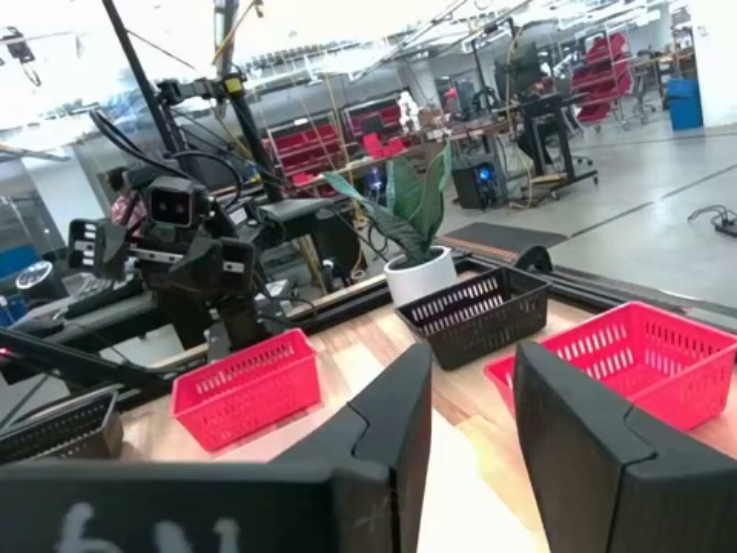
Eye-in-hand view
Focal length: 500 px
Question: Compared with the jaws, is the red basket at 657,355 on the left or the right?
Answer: That's right.

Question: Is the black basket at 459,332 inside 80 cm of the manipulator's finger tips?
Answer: Yep.

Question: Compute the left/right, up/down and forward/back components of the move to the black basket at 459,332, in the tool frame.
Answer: You'd move 2.3 cm right, 17.7 cm down and 37.1 cm forward.

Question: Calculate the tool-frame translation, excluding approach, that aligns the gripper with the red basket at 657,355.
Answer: To center the red basket at 657,355 on the tool axis, the gripper moves 17.9 cm right and 14.6 cm down.

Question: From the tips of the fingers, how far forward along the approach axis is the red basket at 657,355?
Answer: About 26.6 cm, forward only.

